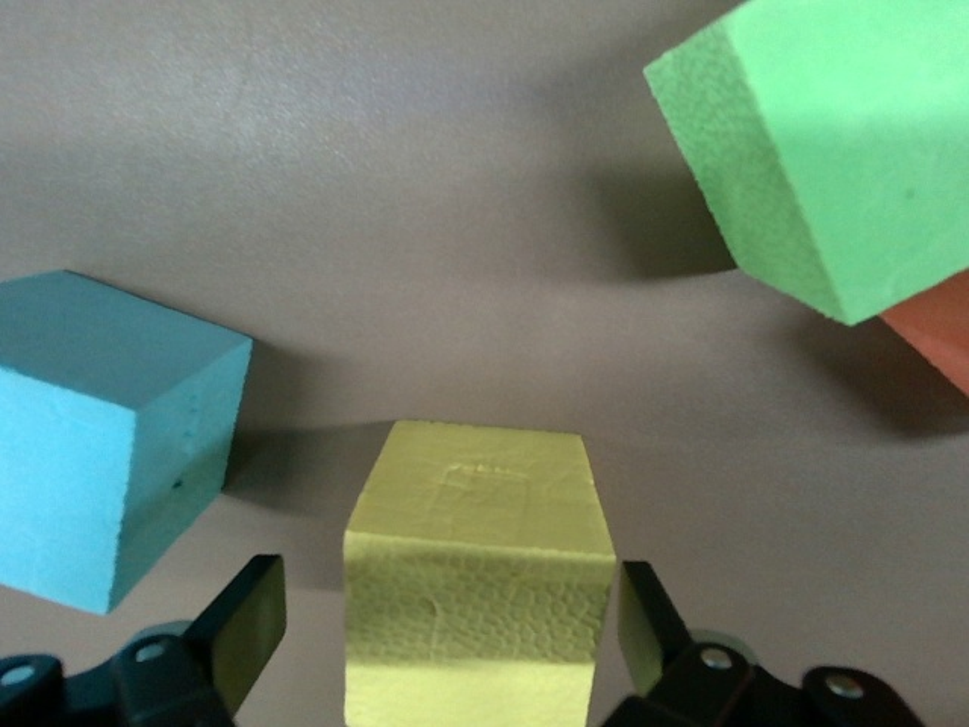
### Gripper-to-light-blue cube at (106,433) alignment offset, please.
Options: 72 millimetres right and 52 millimetres down | 72 millimetres left and 52 millimetres up | 72 millimetres right and 52 millimetres up | 72 millimetres left and 52 millimetres down
72 millimetres left and 52 millimetres up

